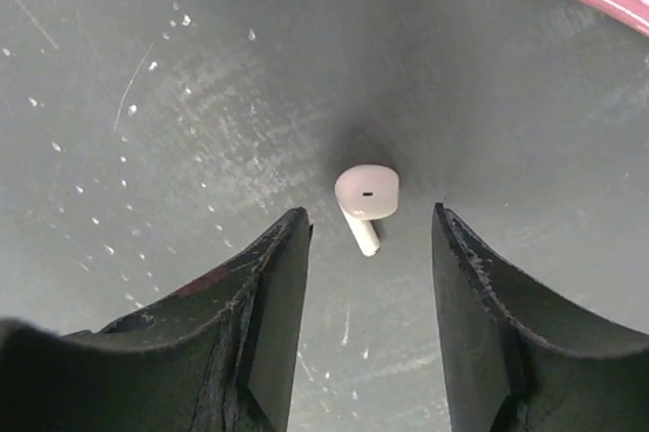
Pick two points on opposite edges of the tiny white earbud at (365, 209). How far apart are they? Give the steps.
Real size ≈ 1.6 cm
Edge pixels: (346, 219), (397, 195)
Size in the image = √((397 − 346)² + (219 − 195)²) = 56 px
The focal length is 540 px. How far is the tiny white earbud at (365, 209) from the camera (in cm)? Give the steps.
Depth = focal length × real size ÷ size in the image = 540 × 1.6 ÷ 56 = 15.4 cm
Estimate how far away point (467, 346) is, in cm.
9.1
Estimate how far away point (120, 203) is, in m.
0.170
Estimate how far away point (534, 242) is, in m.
0.160
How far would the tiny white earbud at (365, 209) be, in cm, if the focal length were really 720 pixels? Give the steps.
Depth = focal length × real size ÷ size in the image = 720 × 1.6 ÷ 56 = 20.6 cm
